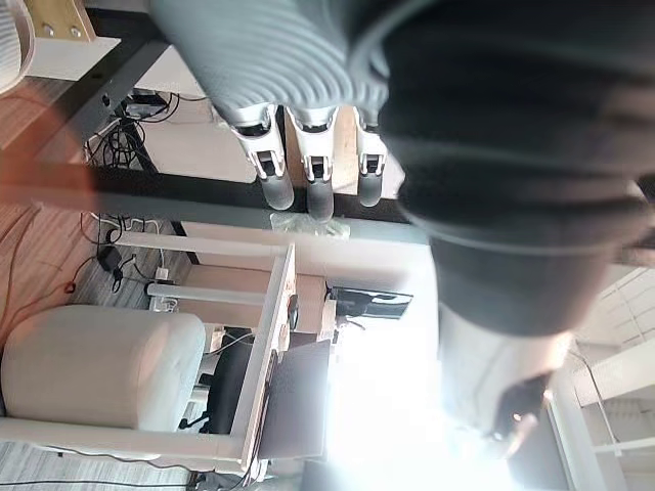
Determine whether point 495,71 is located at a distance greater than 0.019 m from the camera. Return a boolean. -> True
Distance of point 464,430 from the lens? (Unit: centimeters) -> About 7.5 cm.
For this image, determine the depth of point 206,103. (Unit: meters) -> About 1.055 m.
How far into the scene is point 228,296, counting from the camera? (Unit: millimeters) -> About 1362 mm.
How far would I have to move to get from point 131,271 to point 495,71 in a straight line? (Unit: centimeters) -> About 139.6 cm.
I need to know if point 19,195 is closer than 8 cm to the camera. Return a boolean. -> False
